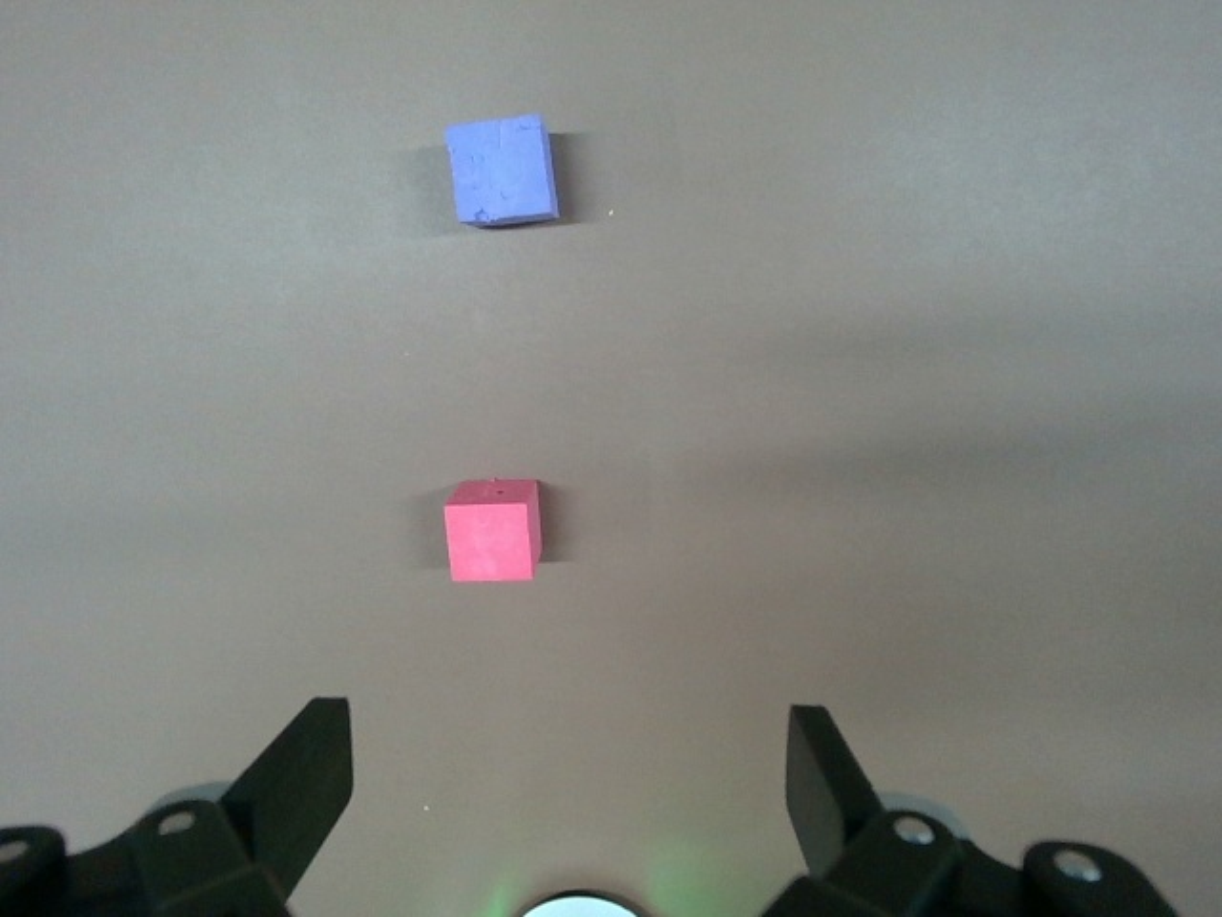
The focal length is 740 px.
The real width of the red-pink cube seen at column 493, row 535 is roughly 2.6 inches.
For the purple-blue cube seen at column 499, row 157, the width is 2.4 inches.
